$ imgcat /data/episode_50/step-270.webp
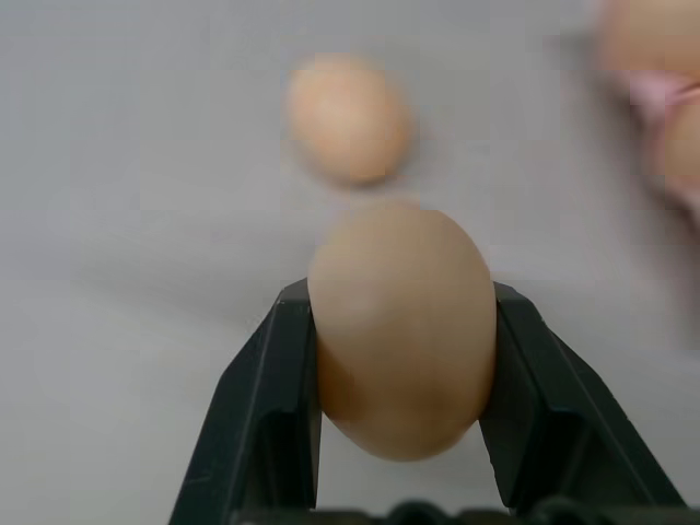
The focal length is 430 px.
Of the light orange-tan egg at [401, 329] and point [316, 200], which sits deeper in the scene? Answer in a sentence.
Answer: Of the light orange-tan egg at [401, 329] and point [316, 200], the one with the larger depth is point [316, 200].
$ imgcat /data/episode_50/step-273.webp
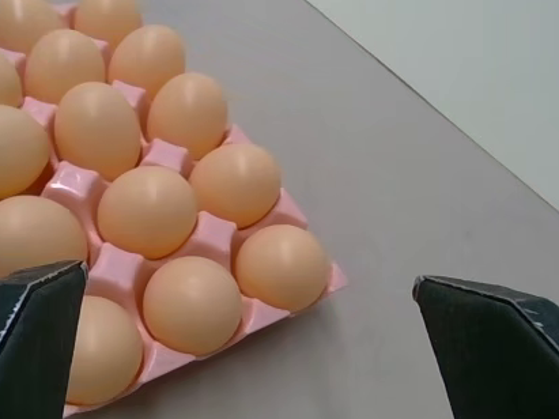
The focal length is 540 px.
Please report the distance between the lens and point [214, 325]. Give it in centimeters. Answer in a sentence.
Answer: Point [214, 325] has a depth from the camera of 19.8 centimeters.
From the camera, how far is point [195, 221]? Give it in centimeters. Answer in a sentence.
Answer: Point [195, 221] sits 22.9 centimeters from the camera.
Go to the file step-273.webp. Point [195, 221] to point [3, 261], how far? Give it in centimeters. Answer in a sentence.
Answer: The direct distance between point [195, 221] and point [3, 261] works out to 7.9 centimeters.
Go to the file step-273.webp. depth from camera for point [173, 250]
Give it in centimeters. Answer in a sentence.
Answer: Point [173, 250] appears at a camera distance of 22.3 centimeters.
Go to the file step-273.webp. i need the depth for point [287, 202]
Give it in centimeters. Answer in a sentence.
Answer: Seen from the camera, point [287, 202] lies at a depth of 25.6 centimeters.
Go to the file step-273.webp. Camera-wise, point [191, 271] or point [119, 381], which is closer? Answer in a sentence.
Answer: Checking point [191, 271] against point [119, 381], the one with less depth is point [119, 381].
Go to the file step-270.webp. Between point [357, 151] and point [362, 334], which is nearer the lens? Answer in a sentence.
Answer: Between point [362, 334] and point [357, 151], the one closer to the camera is point [362, 334].
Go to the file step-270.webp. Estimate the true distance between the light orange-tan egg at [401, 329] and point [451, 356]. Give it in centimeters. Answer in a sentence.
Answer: Point [451, 356] lies at a distance from the light orange-tan egg at [401, 329] of about 0.9 centimeters.
